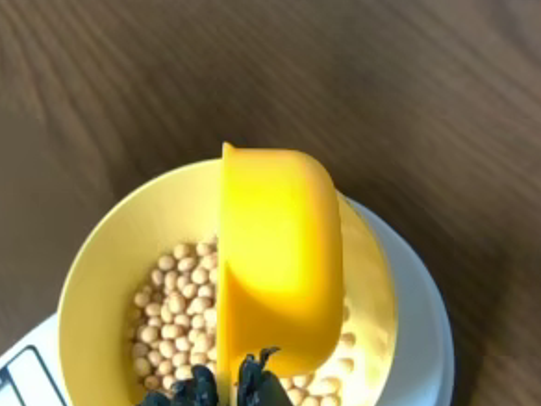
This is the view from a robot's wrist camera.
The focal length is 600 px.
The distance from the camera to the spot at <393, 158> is 32 cm.
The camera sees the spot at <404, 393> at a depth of 22 cm.
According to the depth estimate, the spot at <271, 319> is 14 cm from the camera.
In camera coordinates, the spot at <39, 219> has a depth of 33 cm.
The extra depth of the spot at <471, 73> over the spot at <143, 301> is 9 cm.
